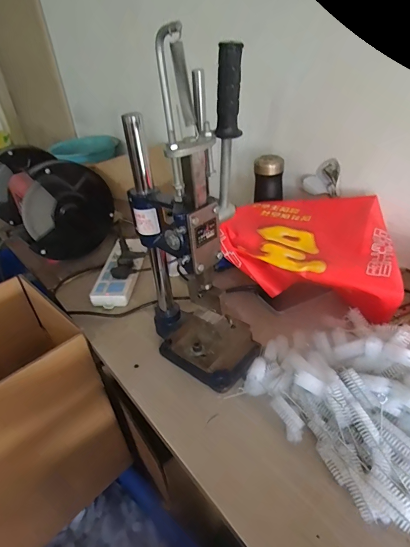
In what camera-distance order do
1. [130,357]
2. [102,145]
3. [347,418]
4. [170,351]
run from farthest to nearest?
[102,145] → [130,357] → [170,351] → [347,418]

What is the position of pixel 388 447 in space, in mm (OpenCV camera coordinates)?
(213, 202, 406)

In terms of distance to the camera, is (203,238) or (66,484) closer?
(203,238)

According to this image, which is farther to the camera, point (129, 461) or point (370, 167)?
point (129, 461)

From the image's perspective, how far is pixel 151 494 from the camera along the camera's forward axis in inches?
40.11

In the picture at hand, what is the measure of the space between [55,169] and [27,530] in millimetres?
735

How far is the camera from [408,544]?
14.41 inches

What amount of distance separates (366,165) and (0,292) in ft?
2.89

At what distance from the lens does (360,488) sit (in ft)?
1.28

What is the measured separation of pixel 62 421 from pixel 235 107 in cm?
62.2

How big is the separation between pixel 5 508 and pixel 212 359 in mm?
469

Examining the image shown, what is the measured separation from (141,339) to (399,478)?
44.1 cm

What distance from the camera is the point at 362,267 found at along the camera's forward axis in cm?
57.9

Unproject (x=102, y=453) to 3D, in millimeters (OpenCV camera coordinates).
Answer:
(-222, 393, 763)

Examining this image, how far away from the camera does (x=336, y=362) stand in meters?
0.51

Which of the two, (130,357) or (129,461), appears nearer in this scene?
(130,357)

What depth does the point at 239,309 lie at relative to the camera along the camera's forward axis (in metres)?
0.73

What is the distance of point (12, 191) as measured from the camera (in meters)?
0.97

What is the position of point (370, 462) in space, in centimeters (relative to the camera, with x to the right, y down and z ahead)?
(19.2, 22.0, 40.7)

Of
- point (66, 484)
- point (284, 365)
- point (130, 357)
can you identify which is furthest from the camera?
point (66, 484)

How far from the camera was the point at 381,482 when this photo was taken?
38.9cm

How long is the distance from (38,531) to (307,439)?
0.59 metres

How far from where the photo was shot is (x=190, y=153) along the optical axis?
1.298 ft
